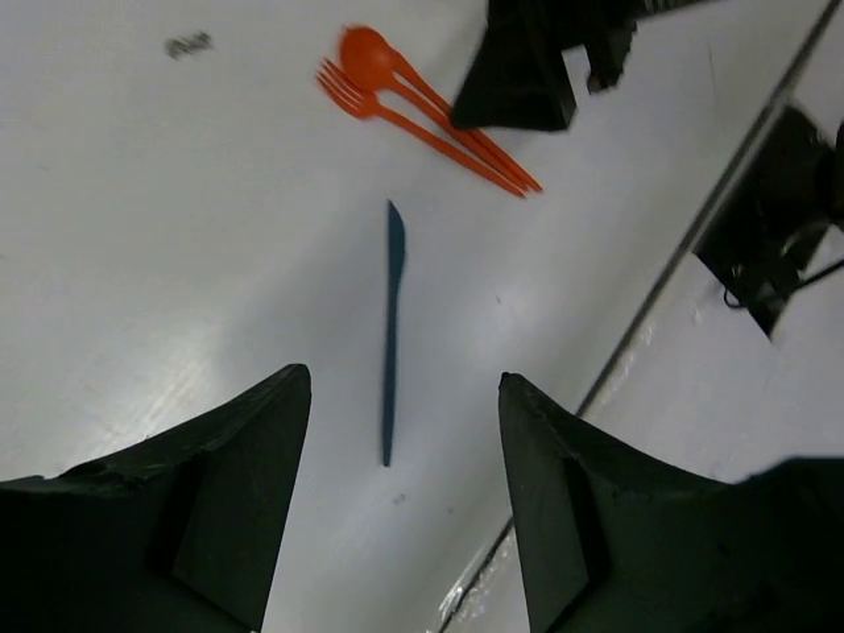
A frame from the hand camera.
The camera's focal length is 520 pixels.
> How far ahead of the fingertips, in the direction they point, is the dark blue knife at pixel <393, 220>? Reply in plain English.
Projected onto the approach axis, the distance from the fingertips to the dark blue knife at pixel <393, 220> comes to 21.3 centimeters.
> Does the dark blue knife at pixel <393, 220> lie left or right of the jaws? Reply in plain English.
Measured against the claw, the dark blue knife at pixel <393, 220> lies left.
